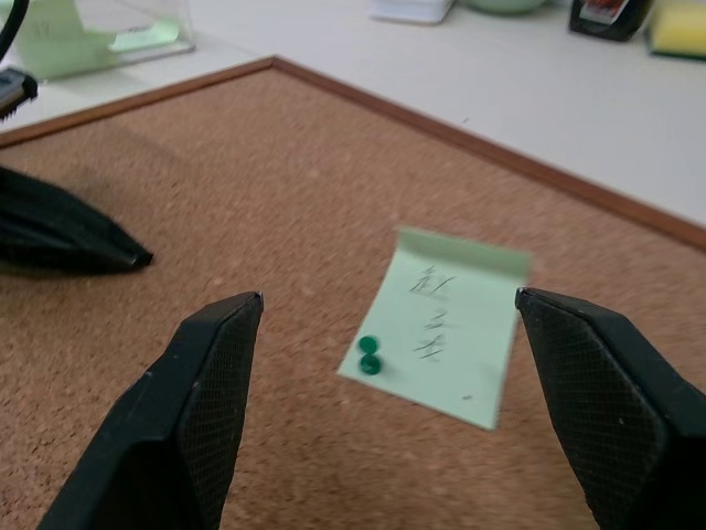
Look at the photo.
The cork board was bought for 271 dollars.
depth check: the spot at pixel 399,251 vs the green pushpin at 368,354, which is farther spot at pixel 399,251
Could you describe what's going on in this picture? A cork board with a wooden frame lies on a white surface, with a pale green sticky note on it. Black gripper fingers reach in from the left and right edges, and a few blurry items, including something yellow, sit in the background.
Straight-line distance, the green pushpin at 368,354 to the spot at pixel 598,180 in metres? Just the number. 0.192
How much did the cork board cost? 271 dollars
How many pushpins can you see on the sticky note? Two
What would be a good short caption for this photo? Gripper over a note on a cork board
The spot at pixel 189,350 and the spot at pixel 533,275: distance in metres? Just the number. 0.147
